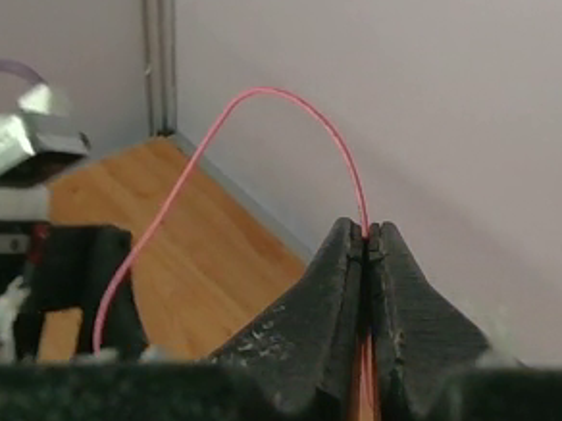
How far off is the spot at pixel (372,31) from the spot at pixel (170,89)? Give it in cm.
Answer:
Somewhere around 44.7 cm.
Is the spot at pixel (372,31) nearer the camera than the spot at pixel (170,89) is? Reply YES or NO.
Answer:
YES.
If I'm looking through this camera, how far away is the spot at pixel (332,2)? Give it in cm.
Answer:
Depth: 73.3 cm.
